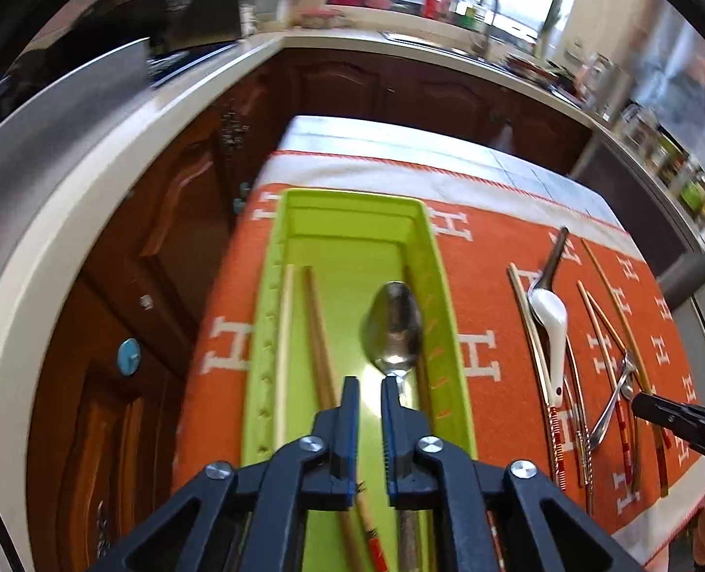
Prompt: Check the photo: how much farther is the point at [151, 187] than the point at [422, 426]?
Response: Approximately 7.1 inches.

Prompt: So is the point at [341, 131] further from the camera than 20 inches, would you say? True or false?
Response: False.

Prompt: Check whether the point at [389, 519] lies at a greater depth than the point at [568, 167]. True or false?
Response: False.

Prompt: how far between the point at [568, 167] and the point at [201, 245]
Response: Approximately 49.2 inches.

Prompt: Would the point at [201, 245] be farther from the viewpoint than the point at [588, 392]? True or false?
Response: True.

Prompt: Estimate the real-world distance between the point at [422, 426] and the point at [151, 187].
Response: Approximately 13.4 inches.

